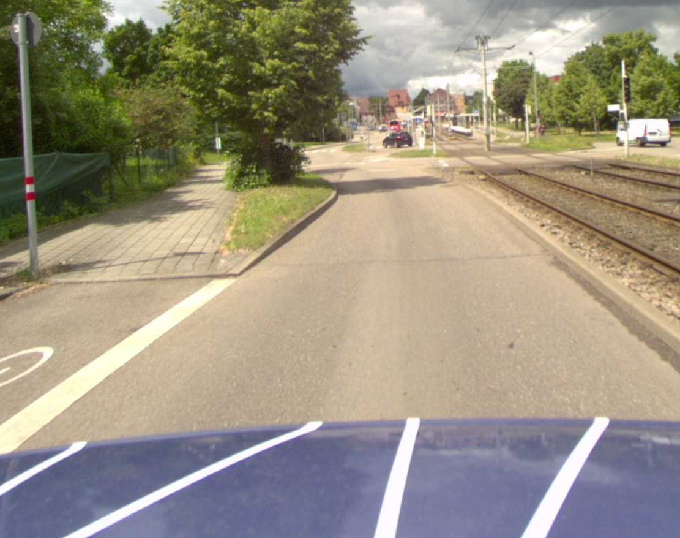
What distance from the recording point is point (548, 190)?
14.8 m

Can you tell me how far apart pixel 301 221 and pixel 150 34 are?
48038 millimetres

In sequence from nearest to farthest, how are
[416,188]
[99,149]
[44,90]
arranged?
[44,90] < [99,149] < [416,188]

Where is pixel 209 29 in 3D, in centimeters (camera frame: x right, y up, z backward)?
(-324, 596, -1362)

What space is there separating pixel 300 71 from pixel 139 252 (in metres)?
7.78

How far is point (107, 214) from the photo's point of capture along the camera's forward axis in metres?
13.0

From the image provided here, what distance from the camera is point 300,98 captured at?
1521cm

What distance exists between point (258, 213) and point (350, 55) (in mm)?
7637

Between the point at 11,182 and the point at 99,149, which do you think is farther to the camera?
the point at 99,149

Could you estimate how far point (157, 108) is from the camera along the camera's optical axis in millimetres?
27310

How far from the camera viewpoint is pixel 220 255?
814 cm

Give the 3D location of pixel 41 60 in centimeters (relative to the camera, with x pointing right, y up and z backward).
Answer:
(-582, 411, -1125)

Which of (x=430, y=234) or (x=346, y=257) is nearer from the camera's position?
(x=346, y=257)

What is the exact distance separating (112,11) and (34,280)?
671 inches

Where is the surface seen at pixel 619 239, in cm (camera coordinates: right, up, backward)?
(432, 40, -819)

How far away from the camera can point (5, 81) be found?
437 inches

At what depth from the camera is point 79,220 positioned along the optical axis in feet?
39.1

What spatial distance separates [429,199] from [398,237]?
524 cm

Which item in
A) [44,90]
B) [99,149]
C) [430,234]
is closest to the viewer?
[430,234]

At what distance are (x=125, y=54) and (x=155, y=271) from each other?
49.8 meters

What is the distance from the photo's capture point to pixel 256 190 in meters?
16.2

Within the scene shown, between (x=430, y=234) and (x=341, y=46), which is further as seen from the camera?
(x=341, y=46)

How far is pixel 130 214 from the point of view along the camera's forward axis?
12823mm
